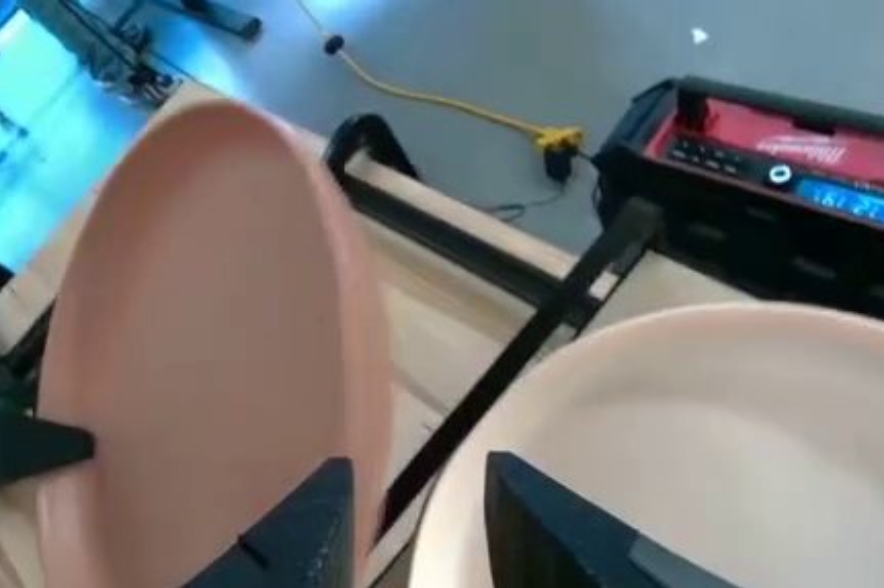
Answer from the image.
With the terracotta plate at column 776, row 429 as the goal, is the required motion of the pale pink plate at column 218, row 359 to the left or to the right in the image?
=> Right.
gripper goes 86 millimeters forward, fingertips short of the pale pink plate at column 218, row 359? Reply YES or NO.
=> YES.
